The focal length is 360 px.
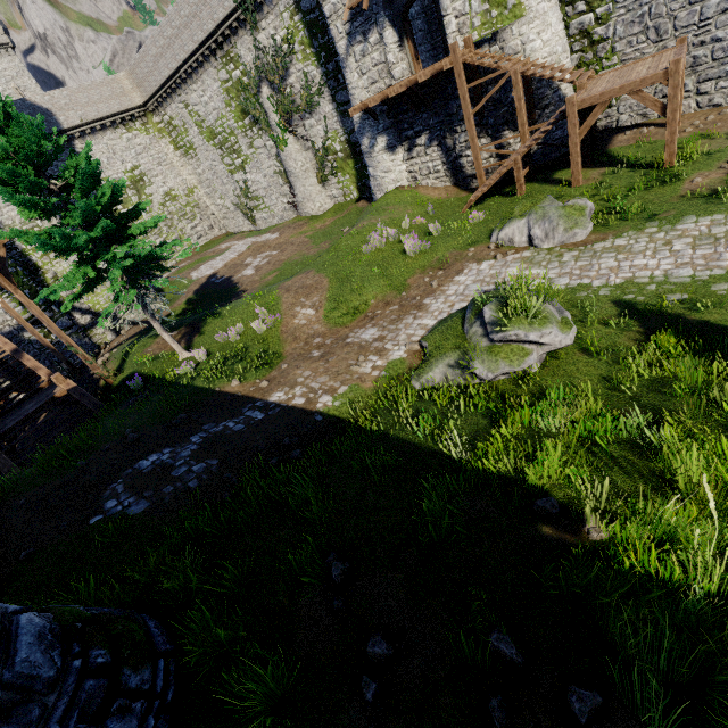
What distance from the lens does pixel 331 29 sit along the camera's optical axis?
19703mm

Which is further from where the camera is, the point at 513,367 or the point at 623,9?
the point at 623,9

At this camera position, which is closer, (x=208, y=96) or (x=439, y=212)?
(x=439, y=212)

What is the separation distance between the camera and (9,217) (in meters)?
22.9

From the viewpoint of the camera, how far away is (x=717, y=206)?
34.7ft

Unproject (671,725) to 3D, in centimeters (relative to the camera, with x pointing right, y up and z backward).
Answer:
(260, -305, -307)

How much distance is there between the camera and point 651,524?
4.42 metres

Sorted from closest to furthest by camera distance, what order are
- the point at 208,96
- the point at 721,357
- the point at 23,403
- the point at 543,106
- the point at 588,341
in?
1. the point at 721,357
2. the point at 588,341
3. the point at 23,403
4. the point at 543,106
5. the point at 208,96

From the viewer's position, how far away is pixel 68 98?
100ft

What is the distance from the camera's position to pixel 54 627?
4090 millimetres

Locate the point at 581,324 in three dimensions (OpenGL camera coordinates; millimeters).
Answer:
(5536, 997, -9250)

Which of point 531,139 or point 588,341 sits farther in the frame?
point 531,139

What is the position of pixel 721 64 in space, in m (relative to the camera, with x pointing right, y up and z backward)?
(14.09, 11.80, -14.34)

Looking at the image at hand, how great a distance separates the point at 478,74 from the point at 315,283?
1280 centimetres

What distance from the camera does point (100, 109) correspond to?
106ft

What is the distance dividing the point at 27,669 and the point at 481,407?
7649mm

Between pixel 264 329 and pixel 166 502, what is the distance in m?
9.32

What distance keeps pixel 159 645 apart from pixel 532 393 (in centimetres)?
793

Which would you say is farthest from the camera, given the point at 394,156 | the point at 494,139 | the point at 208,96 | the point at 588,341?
the point at 208,96

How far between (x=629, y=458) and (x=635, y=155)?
51.0ft

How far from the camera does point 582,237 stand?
12289 mm

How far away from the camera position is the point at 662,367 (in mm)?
7074

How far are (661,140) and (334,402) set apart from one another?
56.8ft
